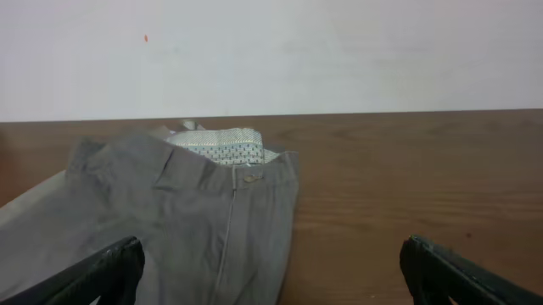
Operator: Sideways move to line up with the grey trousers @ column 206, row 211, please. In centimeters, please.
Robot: For the grey trousers @ column 206, row 211: 7.0 centimeters to the left.
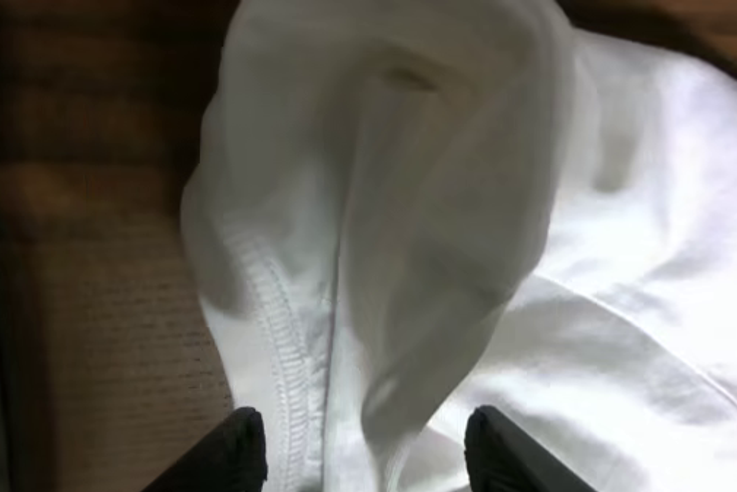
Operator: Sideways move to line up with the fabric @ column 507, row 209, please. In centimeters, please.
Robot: For the fabric @ column 507, row 209: 3.5 centimeters to the right.
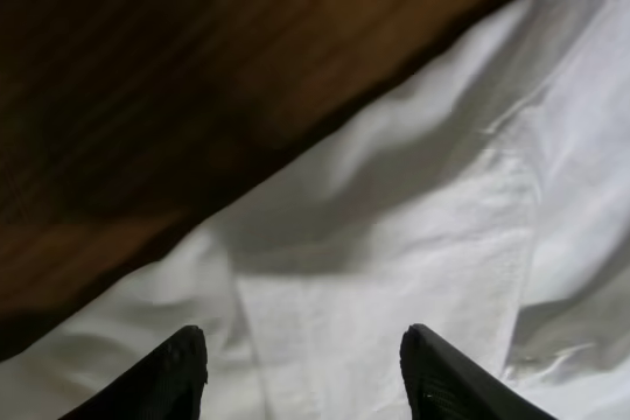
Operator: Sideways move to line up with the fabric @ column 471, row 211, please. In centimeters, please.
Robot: For the fabric @ column 471, row 211: 6.0 centimeters to the right.
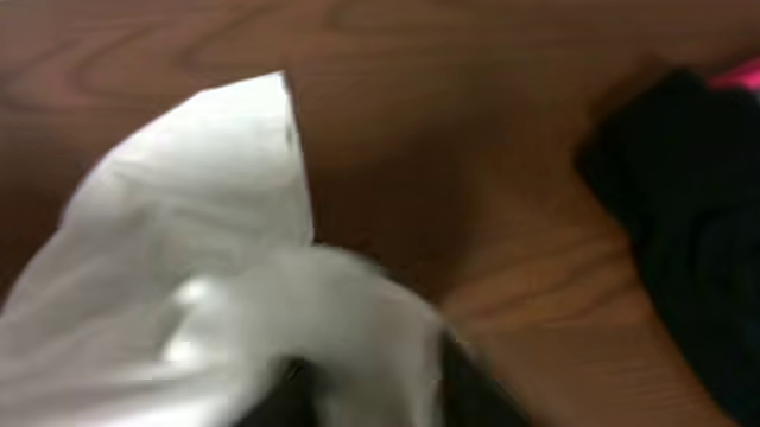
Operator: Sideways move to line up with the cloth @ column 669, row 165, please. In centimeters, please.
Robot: For the cloth @ column 669, row 165: 17.4 centimeters to the right.
